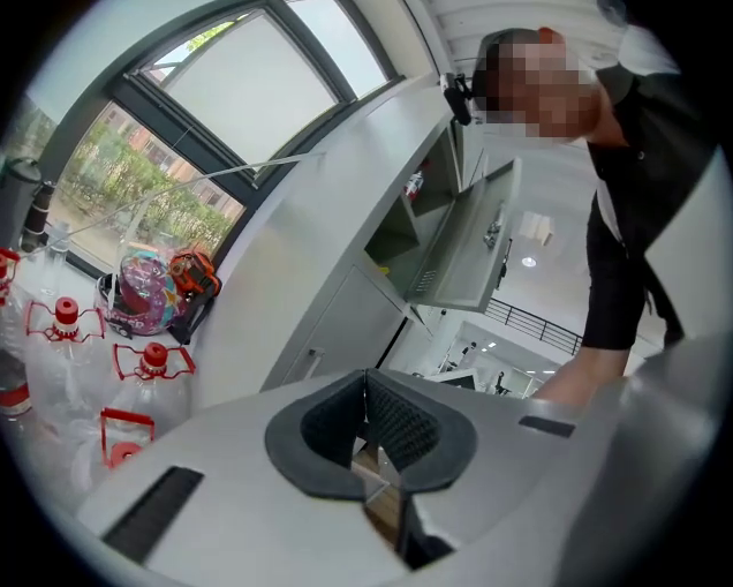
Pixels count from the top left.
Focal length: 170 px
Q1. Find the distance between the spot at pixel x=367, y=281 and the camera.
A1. 306 millimeters

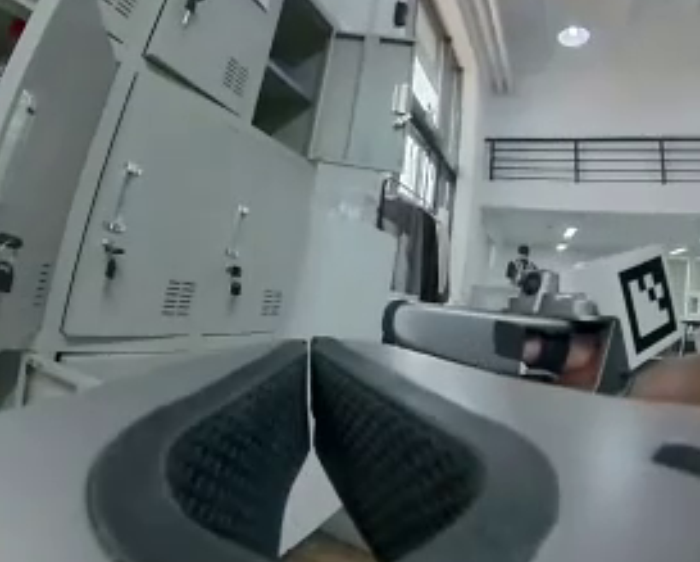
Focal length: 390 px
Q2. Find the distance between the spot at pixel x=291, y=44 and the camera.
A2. 1024 millimeters

